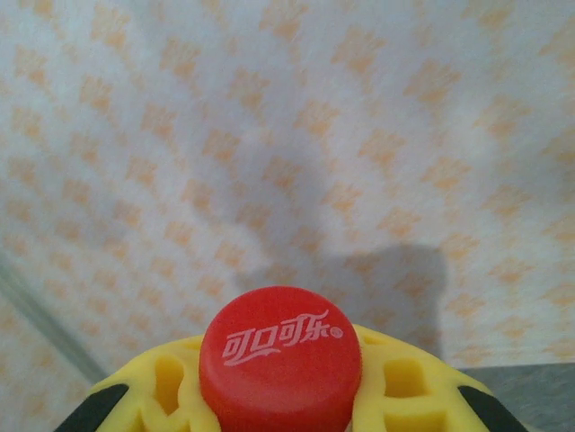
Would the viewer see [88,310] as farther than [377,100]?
Yes

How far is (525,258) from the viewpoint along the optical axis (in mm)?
510

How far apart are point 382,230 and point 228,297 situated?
12.49 inches

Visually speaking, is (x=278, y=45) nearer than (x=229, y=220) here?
Yes

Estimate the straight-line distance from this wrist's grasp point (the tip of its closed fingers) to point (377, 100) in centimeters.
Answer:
39.3

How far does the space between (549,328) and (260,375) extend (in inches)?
26.76

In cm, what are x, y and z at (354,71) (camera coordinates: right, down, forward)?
(7.5, -16.8, 41.7)

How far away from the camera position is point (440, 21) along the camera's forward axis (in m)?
0.374

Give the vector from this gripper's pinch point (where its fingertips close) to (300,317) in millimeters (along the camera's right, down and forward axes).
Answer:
(2, -13, -17)

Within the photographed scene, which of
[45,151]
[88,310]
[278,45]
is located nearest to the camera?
[278,45]

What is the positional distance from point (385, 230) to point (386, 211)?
0.034 m

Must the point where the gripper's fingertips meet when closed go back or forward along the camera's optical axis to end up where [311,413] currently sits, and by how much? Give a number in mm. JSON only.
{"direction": "back", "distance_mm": 30}

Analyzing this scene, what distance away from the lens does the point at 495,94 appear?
1.322ft

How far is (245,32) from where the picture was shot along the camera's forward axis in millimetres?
415

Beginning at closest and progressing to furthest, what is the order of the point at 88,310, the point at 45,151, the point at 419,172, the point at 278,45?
the point at 278,45, the point at 419,172, the point at 45,151, the point at 88,310

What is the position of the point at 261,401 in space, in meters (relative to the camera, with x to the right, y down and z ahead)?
(-0.005, 0.034, 0.064)

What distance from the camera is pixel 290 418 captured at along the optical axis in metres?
0.062

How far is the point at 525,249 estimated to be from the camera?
50.3cm

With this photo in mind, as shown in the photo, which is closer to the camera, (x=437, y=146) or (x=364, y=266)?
(x=437, y=146)

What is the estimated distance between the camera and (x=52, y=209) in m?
0.621

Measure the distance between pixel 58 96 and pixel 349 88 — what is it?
41.3 cm

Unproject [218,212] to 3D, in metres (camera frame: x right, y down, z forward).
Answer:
(-0.116, 0.000, 0.562)

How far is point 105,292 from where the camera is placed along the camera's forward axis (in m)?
0.720

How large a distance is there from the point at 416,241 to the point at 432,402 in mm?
494

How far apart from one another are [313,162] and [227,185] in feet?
0.450

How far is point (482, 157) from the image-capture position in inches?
17.50

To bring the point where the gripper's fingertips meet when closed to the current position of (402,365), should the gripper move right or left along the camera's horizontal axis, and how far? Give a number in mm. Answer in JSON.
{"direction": "right", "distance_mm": 22}
